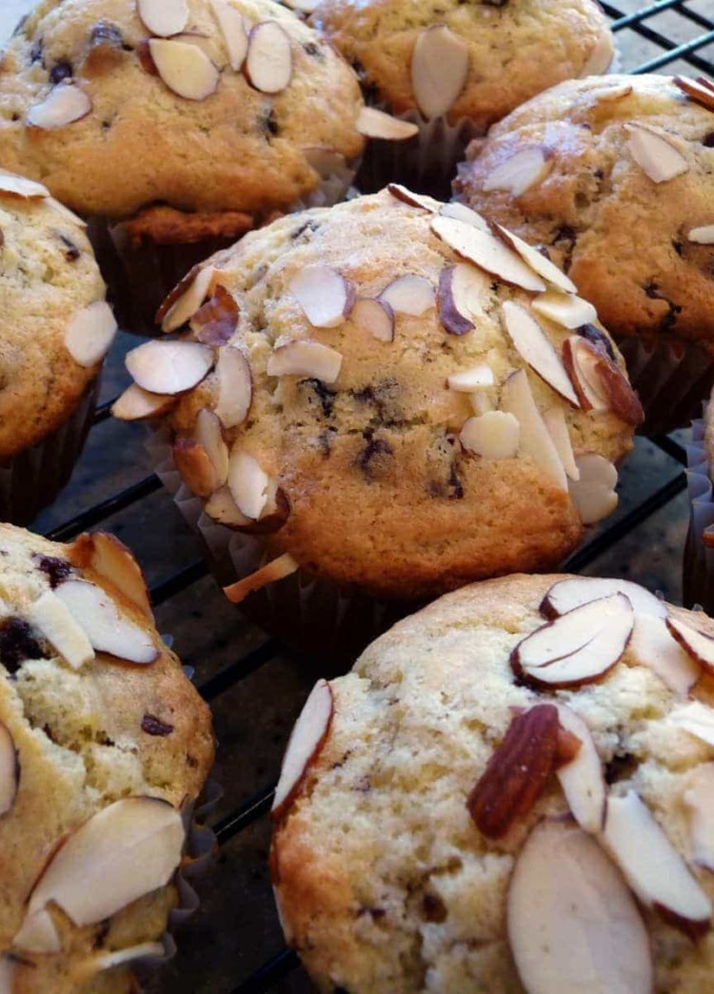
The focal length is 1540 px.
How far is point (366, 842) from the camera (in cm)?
17.9
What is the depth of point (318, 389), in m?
0.217
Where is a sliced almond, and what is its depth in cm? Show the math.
Position in the image: (111, 861)
Edges: (29, 912), (179, 815)
Size in the image = √((179 − 29)² + (912 − 815)²) = 179 px
Real size ≈ 2.1 cm
Depth = focal length × real size ÷ size in the image = 1540 × 2.1 ÷ 179 = 18.1 cm
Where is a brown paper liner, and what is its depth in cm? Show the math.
Position in the image: (290, 597)
Edges: (148, 444), (364, 647)
Size in the image = √((364 − 148)² + (647 − 444)²) = 296 px
Real size ≈ 4.4 cm
Depth = focal length × real size ÷ size in the image = 1540 × 4.4 ÷ 296 = 22.9 cm
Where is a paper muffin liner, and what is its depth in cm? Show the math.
Position in the image: (171, 262)
Edges: (108, 285), (354, 174)
Size in the image = √((354 − 108)² + (285 − 174)²) = 270 px
Real size ≈ 4.7 cm
Depth = focal length × real size ÷ size in the image = 1540 × 4.7 ÷ 270 = 26.8 cm
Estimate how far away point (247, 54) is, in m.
0.259
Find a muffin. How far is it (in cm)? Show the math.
Position in the image: (385, 405)
Edges: (123, 398), (640, 414)
Size in the image = √((640 − 123)² + (414 − 398)²) = 517 px
Real size ≈ 7.3 cm
Depth = focal length × real size ÷ size in the image = 1540 × 7.3 ÷ 517 = 21.7 cm
